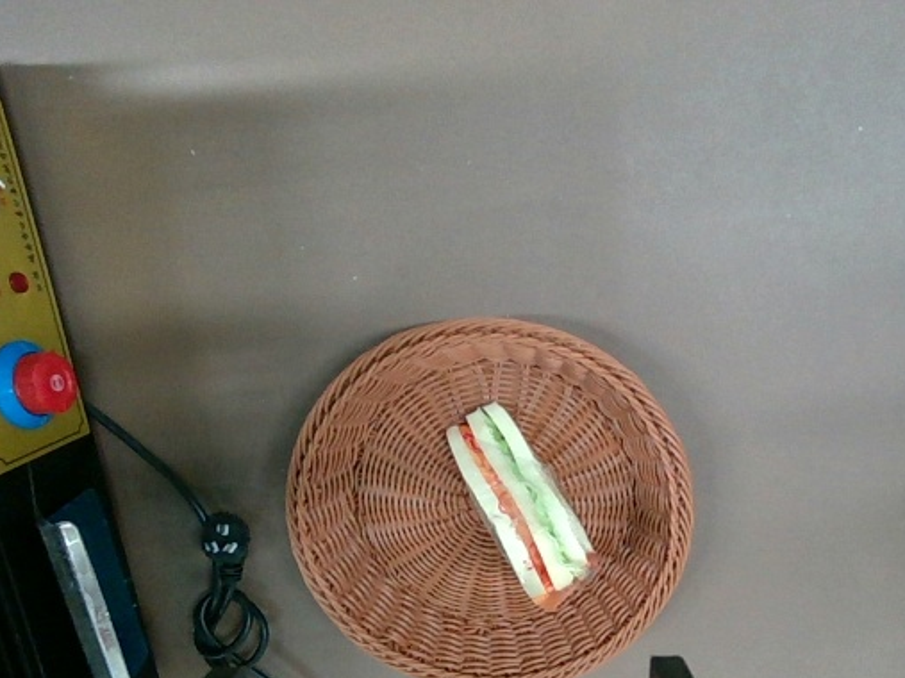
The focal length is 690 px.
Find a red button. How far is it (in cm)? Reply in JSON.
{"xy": [33, 384], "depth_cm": 44.3}
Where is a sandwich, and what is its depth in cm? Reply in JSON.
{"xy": [520, 500], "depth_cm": 45.9}
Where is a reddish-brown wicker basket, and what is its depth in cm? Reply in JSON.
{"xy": [381, 536], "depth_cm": 54.7}
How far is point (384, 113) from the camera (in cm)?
47.2
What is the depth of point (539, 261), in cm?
50.0
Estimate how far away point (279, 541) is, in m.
0.563
